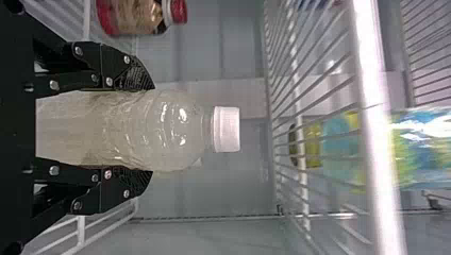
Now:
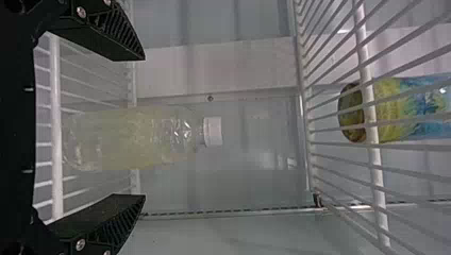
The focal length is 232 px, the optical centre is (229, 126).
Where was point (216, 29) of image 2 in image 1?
[204, 68]
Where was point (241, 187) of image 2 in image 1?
[221, 198]
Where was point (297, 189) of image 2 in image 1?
[266, 200]
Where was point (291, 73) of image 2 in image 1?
[263, 107]
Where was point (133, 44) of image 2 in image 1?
moved
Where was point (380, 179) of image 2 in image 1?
[305, 194]
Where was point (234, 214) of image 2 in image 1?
[213, 219]
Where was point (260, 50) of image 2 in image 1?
[238, 87]
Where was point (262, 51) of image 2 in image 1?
[240, 88]
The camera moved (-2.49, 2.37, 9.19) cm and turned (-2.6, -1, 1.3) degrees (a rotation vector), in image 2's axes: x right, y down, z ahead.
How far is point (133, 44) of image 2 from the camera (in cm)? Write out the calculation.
Same point in image 1: it moved, so can't triangulate
Depth ≈ 16.4 cm
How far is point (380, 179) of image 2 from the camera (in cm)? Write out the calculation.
Same point in image 1: (305, 194)
Lens distortion: small
Without the rotation = (305, 194) rotated by (2.6, 1, -1.3) degrees = (310, 181)
Disparity in x = 310 - 380 = -70 px
Pixels from centre = 310 - 229 = 81 px
Depth = (focal length · move right - pixels from centre · move ahead) / disparity = (232 · (-2.49) - 81 · 9.19) / (-70) = (-577.68 - 744.39) / (-70) = -1322.07 / (-70) = 18.9 cm
